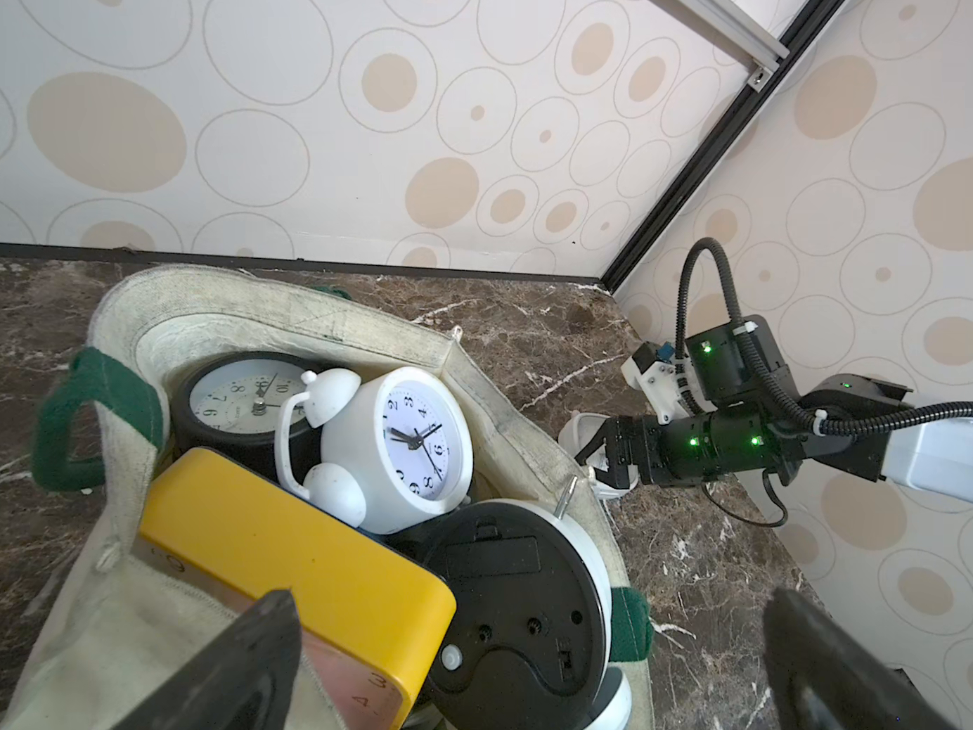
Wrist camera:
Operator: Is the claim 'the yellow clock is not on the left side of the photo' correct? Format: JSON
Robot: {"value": "no"}
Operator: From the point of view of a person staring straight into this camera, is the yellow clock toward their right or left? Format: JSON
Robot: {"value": "right"}
